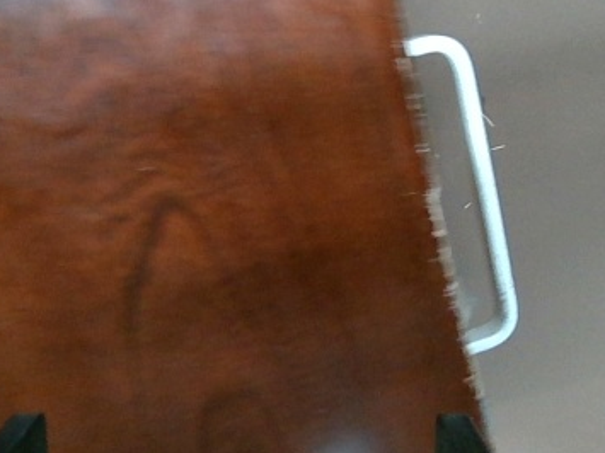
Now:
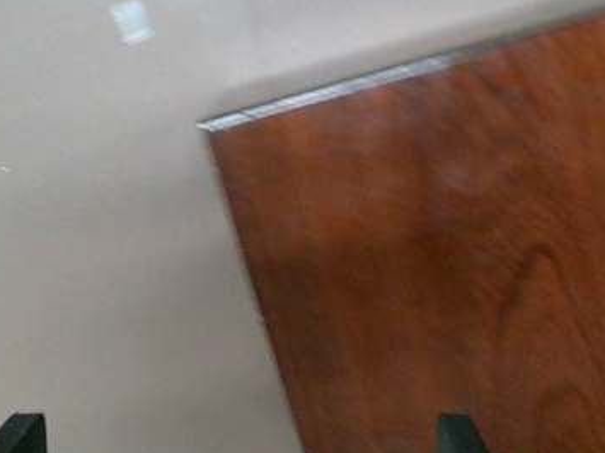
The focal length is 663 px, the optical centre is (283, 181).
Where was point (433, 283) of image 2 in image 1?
[22, 254]
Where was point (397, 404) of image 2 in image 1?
[1, 417]
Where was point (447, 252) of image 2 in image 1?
[34, 210]
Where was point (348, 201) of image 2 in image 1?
out of view
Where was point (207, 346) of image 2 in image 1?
out of view
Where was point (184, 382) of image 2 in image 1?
out of view
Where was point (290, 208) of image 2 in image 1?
out of view
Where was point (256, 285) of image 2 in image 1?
out of view
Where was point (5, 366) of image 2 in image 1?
out of view
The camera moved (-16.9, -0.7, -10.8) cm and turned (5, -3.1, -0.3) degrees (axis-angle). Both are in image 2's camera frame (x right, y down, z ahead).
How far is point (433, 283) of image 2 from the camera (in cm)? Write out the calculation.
Match in image 1: (22, 254)
Lens distortion: small
With the camera's turn undone = (22, 254) rotated by (-5, 3.1, 0.3) degrees = (59, 310)
Parallax in x = 59 - 433 = -374 px
Pixels from centre = 59 - 283 = -224 px
Depth = (focal length * move right - pixels from centre * move ahead) / parallax = (663 * (-16.9) - (-224) * (-10.8)) / (-374) = (-11204.7 - 2419.2) / (-374) = -13623.9 / (-374) = 36.4 cm
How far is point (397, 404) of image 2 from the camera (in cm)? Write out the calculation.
Match in image 1: (1, 417)
Lens distortion: small
With the camera's turn undone = (1, 417) rotated by (-5, 3.1, 0.3) degrees = (32, 477)
Parallax in x = 32 - 397 = -365 px
Pixels from centre = 32 - 283 = -251 px
Depth = (focal length * move right - pixels from centre * move ahead) / parallax = (663 * (-16.9) - (-251) * (-10.8)) / (-365) = (-11204.7 - 2710.8) / (-365) = -13915.5 / (-365) = 38.1 cm
